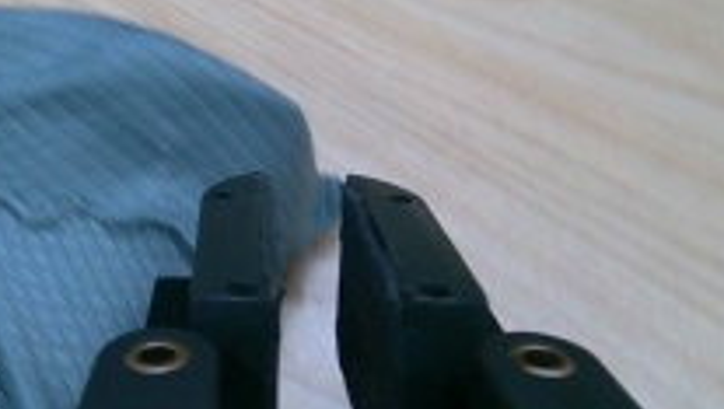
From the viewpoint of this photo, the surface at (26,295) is 13cm away.
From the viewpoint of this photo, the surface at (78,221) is 14cm away.
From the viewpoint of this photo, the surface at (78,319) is 13cm away.
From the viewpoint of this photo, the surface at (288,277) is 15cm away.
